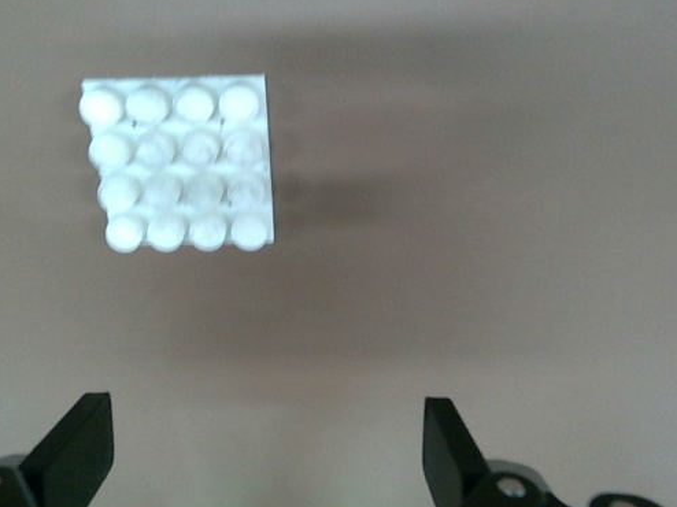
Question: What depth would a depth sensor at the camera report for the block at [181, 144] in cm? Answer in a sentence.
Answer: The block at [181, 144] has a depth from the camera of 38.1 cm.

Question: Before grasping the block at [181, 144], does the gripper need to go left? Yes or no?
Answer: yes

Question: In the image seen by the wrist camera, must the arm shift upward or downward to aim at the block at [181, 144]? Answer in a sentence.
Answer: In the camera picture, the vertical way to aim at the block at [181, 144] is up.

